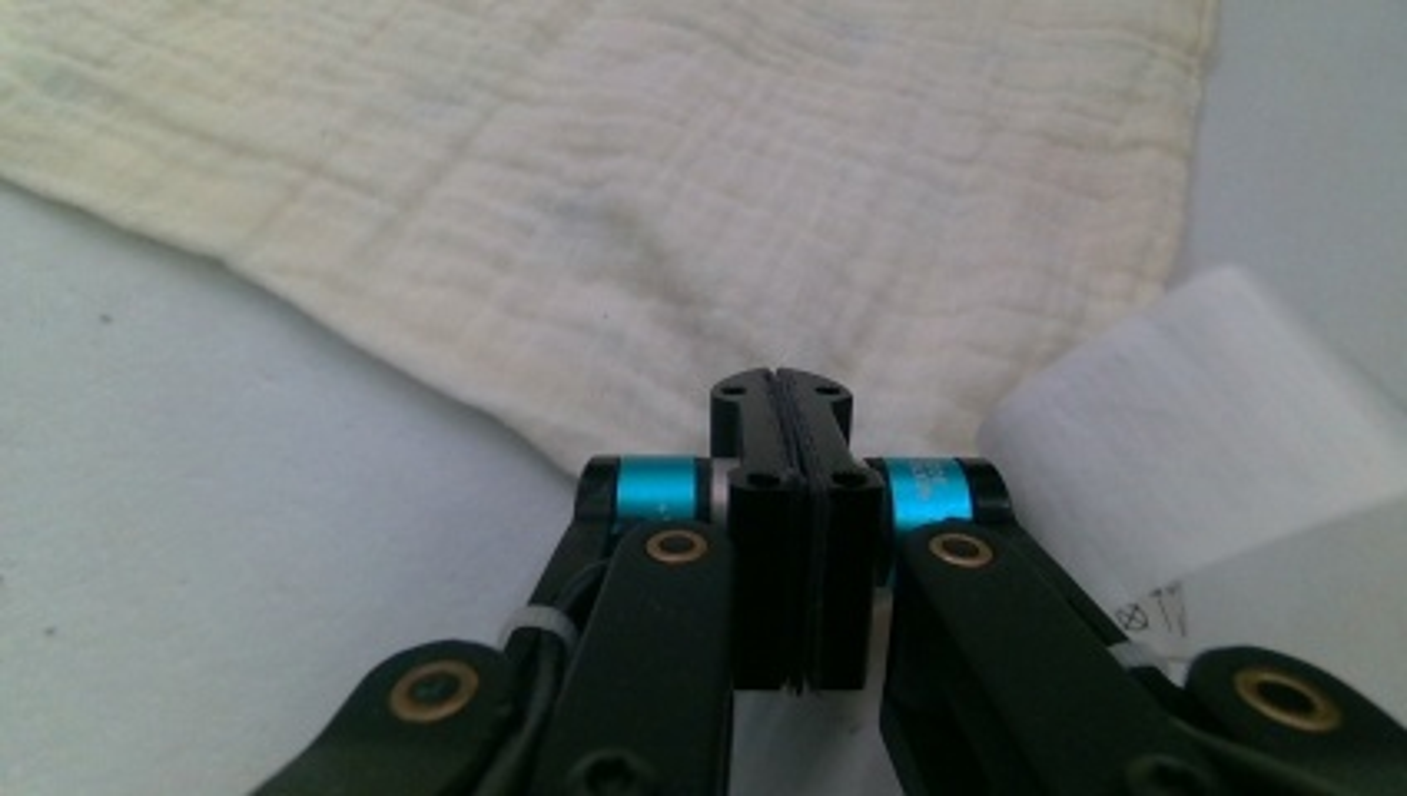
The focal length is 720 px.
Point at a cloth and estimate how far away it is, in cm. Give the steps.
Position in the image: (665, 200)
Opposite edges: (144, 233), (1176, 233)
Apparent size = 1176 - 144 = 1032 px
Physical size ~ 20.4 cm
Distance from the camera = focal length * physical size / apparent size = 720 * 20.4 / 1032 = 14.2 cm
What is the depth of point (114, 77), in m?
0.161
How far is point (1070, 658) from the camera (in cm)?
5.7
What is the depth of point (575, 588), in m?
0.073
